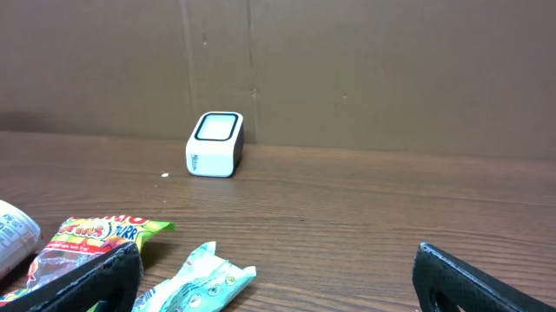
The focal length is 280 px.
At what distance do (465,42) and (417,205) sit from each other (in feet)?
1.043

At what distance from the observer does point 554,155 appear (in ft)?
1.825

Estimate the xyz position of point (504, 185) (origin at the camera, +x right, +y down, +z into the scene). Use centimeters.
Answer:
(39.2, 5.3, 47.8)

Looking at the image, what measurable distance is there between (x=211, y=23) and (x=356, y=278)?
1.748 feet

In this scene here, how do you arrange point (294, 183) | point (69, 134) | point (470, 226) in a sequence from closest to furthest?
point (470, 226) < point (294, 183) < point (69, 134)

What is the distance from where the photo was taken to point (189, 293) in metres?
0.245

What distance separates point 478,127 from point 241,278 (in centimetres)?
55.4

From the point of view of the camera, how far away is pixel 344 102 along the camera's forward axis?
59.2 centimetres

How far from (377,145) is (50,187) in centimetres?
64.1

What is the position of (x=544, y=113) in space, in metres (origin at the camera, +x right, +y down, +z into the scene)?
(0.510, -0.078, 0.530)

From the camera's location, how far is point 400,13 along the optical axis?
50.7 cm

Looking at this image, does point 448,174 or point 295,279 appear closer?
point 295,279

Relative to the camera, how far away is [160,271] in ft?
1.064

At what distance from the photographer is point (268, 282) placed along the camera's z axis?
1.011ft

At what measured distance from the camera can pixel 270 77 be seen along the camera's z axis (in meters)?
0.598

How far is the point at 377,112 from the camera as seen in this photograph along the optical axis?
23.09 inches

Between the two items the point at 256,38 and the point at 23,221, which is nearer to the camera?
the point at 23,221

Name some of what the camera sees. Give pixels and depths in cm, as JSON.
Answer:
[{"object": "gummy bag", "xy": [87, 238], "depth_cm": 30.9}, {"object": "brown cardboard wall", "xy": [347, 70], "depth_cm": 56.4}, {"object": "scanner", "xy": [215, 144], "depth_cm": 50.7}, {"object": "teal packet", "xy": [195, 277], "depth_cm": 25.7}]
